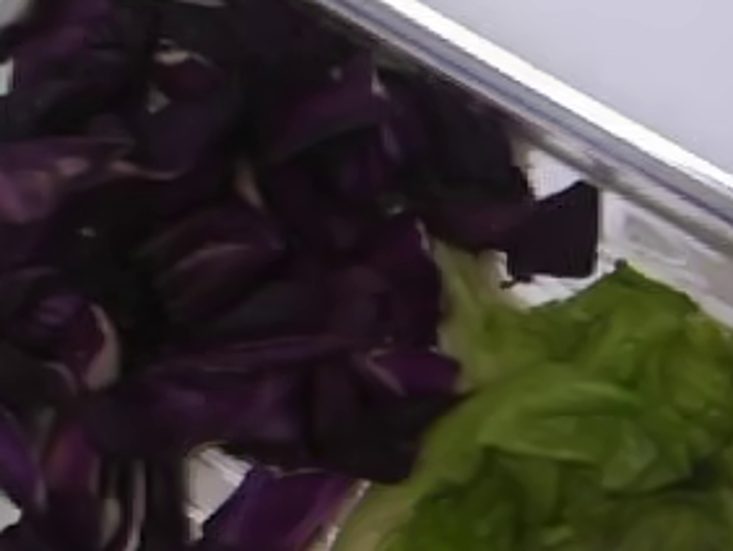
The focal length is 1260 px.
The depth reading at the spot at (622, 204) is 231 millimeters.
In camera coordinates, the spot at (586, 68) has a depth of 237 millimeters.
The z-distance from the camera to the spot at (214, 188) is 237 millimeters.
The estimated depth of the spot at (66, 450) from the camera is 247 millimeters.
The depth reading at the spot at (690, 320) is 224 millimeters.
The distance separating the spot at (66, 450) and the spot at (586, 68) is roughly 123 millimeters.
